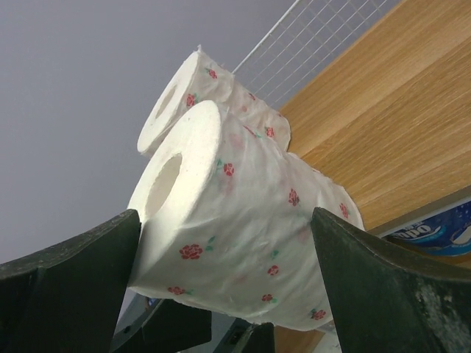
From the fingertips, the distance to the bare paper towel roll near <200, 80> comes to 0.13 m.
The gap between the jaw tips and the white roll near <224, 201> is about 0.03 m.
